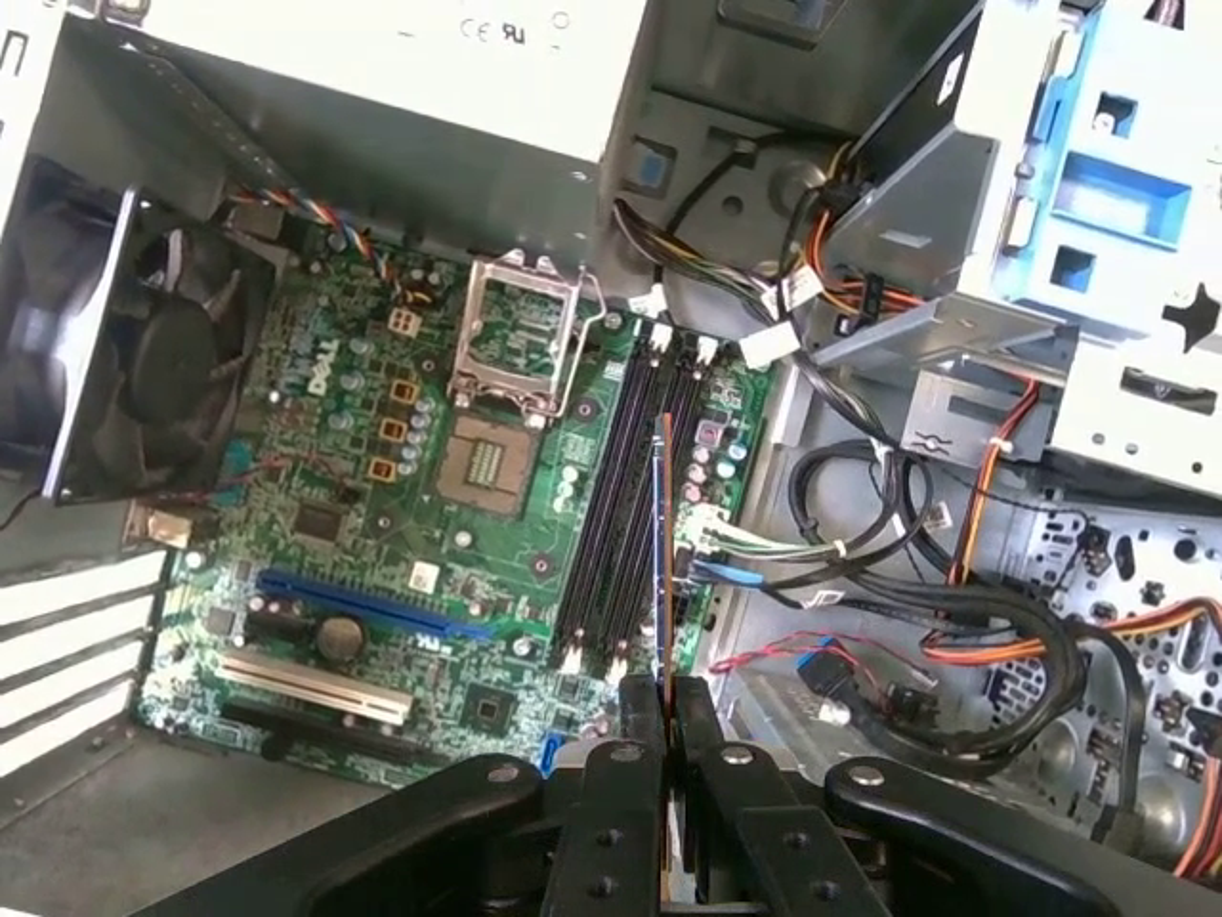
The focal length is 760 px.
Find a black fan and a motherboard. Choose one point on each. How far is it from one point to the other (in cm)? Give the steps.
Black fan: pixel (142, 304), depth ≈ 22.1 cm
Motherboard: pixel (379, 577), depth ≈ 34.9 cm
Offset in the image plane ≈ 10.4 cm
Depth offset = 34.9 − 22.1 = 12.8 cm
Straight-line distance = √(offset in the image plane² + depth offset²) = √(10.4² + 12.8²) = 16.5 cm
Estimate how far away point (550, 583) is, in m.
0.352
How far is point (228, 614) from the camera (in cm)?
34.5
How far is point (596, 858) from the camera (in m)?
0.083
